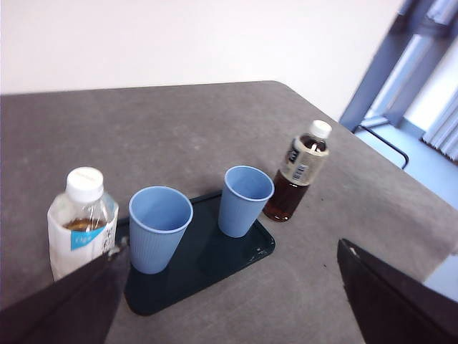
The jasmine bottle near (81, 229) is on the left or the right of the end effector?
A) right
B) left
B) left

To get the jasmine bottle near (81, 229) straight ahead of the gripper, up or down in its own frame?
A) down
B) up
A) down

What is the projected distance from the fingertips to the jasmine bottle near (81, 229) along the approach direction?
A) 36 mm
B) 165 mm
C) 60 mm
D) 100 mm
B) 165 mm

